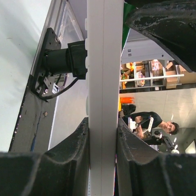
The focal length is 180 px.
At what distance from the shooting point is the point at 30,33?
41.1 centimetres

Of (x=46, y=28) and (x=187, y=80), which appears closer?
(x=46, y=28)

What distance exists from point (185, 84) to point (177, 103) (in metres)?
0.542

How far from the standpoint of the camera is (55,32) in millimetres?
524

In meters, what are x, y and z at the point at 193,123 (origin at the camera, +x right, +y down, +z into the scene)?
(2.576, 0.687, 4.587)

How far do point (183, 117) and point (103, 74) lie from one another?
505.2 cm

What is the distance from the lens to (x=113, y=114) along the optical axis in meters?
0.110

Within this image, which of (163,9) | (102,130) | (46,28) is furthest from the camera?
(46,28)

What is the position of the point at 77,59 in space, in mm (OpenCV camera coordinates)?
(-47, -88, 406)

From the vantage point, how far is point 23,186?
34 mm

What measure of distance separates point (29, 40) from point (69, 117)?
0.879ft

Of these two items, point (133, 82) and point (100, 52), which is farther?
point (133, 82)

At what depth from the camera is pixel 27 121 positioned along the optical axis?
1.235ft

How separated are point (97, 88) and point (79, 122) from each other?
0.573 metres

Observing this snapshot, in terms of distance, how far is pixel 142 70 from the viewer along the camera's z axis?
4324mm

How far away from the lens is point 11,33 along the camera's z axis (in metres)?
0.351

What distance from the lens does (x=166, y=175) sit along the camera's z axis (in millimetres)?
37
